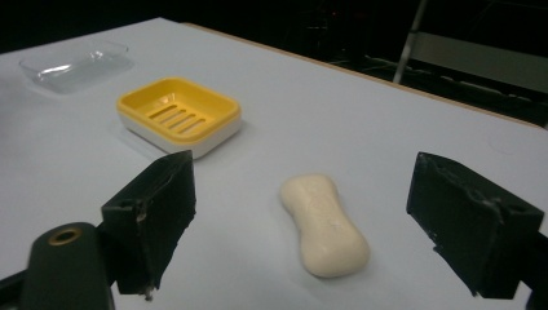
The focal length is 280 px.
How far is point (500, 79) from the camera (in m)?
1.307
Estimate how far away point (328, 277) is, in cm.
20.2
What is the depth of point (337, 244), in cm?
19.8
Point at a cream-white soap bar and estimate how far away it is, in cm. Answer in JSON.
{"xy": [334, 242], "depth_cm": 19.9}
